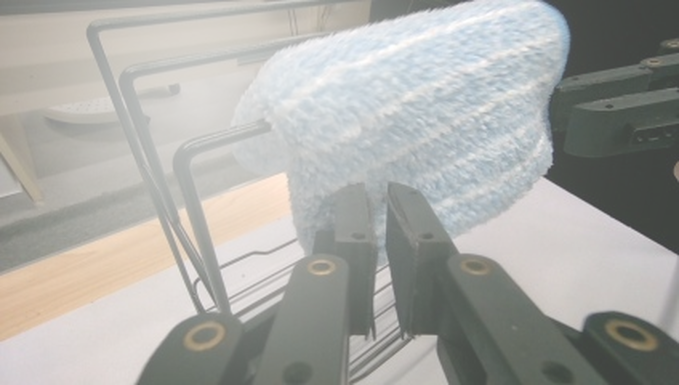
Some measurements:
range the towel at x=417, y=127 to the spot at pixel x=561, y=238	44.0 cm.
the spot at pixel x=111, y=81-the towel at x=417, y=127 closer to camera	The towel at x=417, y=127.
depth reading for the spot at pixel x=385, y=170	9.5 cm.
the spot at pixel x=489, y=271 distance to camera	6.7 cm.
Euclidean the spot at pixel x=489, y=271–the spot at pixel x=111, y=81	17.2 cm.
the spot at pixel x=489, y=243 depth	43.4 cm.
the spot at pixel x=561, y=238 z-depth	45.4 cm.
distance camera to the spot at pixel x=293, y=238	40.8 cm.
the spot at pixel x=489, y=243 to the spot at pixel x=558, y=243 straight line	9.6 cm.
